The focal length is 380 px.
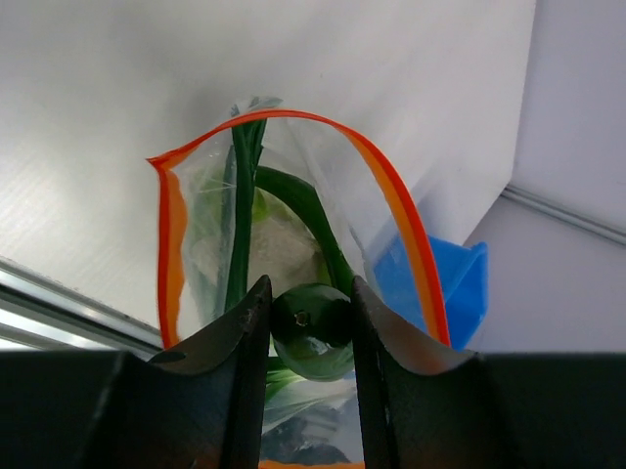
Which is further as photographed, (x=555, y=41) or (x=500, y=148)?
(x=500, y=148)

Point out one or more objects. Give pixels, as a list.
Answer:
- dark green stalk (309, 207)

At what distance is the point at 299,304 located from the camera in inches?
5.30

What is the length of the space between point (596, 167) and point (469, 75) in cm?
42.6

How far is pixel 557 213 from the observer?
0.935m

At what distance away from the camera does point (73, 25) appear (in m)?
0.202

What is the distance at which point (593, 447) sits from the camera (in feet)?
0.096

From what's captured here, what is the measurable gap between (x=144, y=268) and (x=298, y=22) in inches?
9.08

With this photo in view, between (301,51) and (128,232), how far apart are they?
200mm

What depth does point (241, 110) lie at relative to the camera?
0.982 ft

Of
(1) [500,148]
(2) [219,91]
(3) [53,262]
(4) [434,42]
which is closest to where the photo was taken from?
(3) [53,262]

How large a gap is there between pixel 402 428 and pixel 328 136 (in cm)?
34.9

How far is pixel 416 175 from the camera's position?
1.870 feet

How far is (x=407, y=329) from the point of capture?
0.092 m

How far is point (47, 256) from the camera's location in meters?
0.246

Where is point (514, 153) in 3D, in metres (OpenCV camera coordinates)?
(0.464, -0.196, 0.886)

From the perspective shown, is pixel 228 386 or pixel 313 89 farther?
pixel 313 89

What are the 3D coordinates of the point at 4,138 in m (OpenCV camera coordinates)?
(-0.167, -0.053, 0.203)
